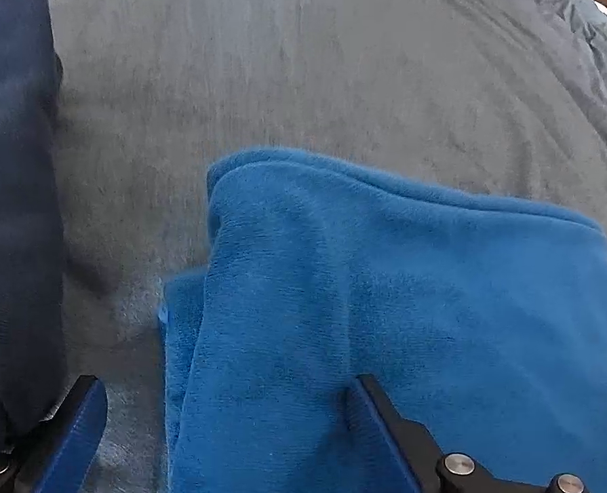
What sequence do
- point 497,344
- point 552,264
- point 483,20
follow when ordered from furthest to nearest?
point 483,20 > point 552,264 > point 497,344

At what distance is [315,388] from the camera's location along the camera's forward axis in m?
0.116

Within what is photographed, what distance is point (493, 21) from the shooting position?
420 mm

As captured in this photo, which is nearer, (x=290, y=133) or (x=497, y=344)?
(x=497, y=344)

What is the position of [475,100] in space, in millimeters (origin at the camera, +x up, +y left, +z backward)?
(112, -136, -289)

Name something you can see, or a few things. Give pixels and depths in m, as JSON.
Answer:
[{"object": "folded bright blue fleece pants", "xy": [399, 357], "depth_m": 0.135}]

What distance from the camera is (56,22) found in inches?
8.03

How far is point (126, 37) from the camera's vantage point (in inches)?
8.28

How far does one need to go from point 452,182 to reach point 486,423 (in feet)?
0.442

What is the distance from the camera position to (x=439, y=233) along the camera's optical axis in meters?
0.160

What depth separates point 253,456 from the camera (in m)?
0.102

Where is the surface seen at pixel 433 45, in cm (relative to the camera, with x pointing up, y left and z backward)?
(16.9, -11.7, -31.5)

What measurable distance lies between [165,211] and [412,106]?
6.81 inches

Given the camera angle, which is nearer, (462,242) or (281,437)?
(281,437)

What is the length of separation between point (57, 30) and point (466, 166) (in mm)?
264

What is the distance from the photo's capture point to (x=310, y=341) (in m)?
0.121

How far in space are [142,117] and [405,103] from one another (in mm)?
160

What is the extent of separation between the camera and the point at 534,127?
1.002ft
